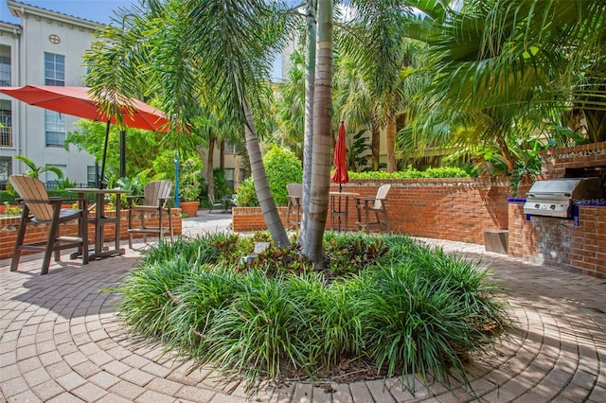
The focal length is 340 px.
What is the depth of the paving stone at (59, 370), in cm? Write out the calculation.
Opposite edges: (48, 373), (68, 365)
Actual span ≈ 12.2 cm
Span in pixels = √((68 - 48)² + (373 - 365)²) = 22 px
Depth = focal length · actual span / span in pixels = 340 · 12.2 / 22 = 188.5 cm
